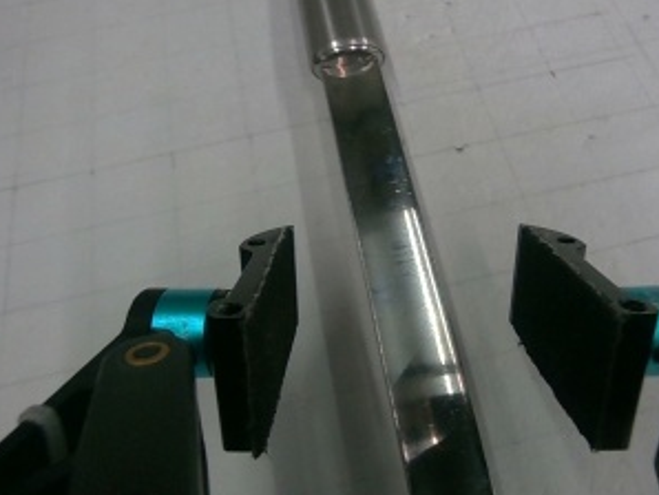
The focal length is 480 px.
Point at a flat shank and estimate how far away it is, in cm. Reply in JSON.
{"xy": [385, 233], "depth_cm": 12.4}
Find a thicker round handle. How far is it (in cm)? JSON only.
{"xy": [346, 25], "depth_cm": 14.9}
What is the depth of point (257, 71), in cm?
15.6
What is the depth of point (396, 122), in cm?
14.4
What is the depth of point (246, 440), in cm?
7.2
